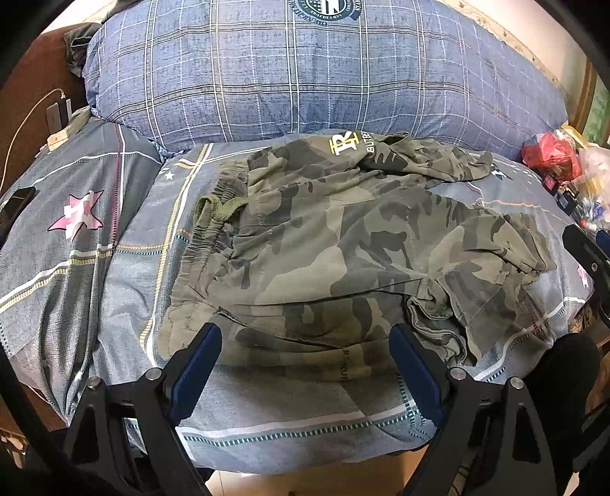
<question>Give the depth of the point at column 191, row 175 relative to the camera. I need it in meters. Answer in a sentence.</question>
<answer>In camera coordinates, the point at column 191, row 175 has a depth of 0.34 m.</answer>
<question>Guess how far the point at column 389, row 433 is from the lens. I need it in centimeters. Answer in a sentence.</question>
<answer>In this image, the depth of the point at column 389, row 433 is roughly 14 cm.</answer>
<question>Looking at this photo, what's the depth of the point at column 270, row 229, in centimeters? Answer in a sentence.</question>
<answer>The point at column 270, row 229 lies at roughly 22 cm from the camera.</answer>
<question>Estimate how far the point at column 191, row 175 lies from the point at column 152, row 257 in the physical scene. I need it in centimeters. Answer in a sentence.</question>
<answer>The actual distance between the point at column 152, row 257 and the point at column 191, row 175 is close to 17 cm.</answer>
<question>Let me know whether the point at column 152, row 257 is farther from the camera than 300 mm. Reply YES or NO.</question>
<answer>NO</answer>
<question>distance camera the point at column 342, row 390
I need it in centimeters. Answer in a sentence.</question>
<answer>From the lens, the point at column 342, row 390 is about 16 cm away.</answer>
